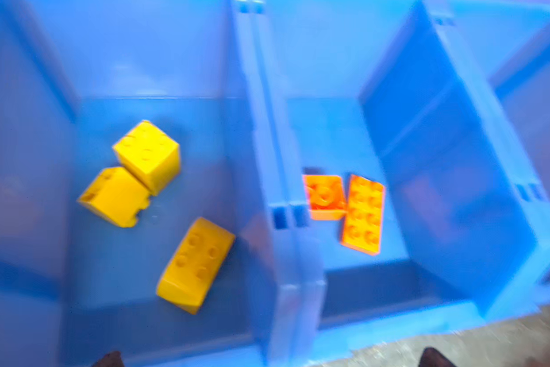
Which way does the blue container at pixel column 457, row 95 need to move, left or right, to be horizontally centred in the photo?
left
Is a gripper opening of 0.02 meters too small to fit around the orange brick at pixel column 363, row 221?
yes
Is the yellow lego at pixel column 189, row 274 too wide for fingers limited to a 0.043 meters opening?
no
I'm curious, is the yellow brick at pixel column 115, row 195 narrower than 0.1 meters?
yes
